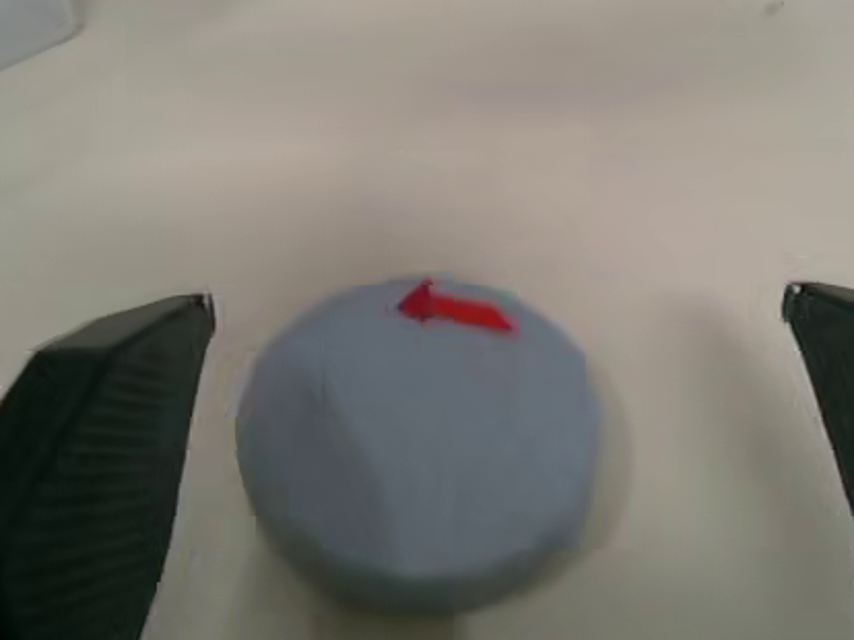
Looking at the picture, what's the actual width of the grey lid?
A: 0.08 metres
B: 0.05 metres
B: 0.05 metres

How much distance separates the camera from the grey lid?
A: 0.17 metres
B: 0.06 metres
C: 0.10 metres
C: 0.10 metres

